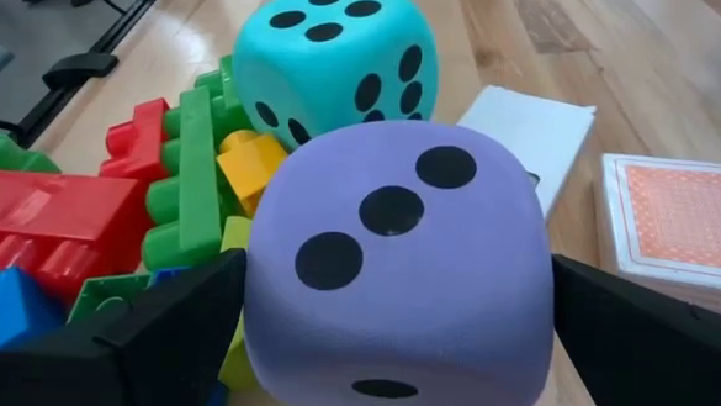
[request] Estimate the real-world distance between point (340, 369) and the die near (393, 259). Measure in metres. Answer in JSON.
[reply] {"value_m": 0.027}
[request] Please give distance of point (486, 142) from point (106, 100). Measure in metres. Answer in JSON.
[reply] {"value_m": 0.318}
[request] Looking at this photo, what's the depth of the die near (393, 259) (metres)? Answer in JSON.
[reply] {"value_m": 0.091}
[request] Quick sanity check: point (181, 353) more than 0.19 m out from the camera? Answer in JSON.
[reply] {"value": false}
[request] What depth would a depth sensor at the camera report for point (616, 246) (metres)? Answer in JSON.
[reply] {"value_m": 0.160}
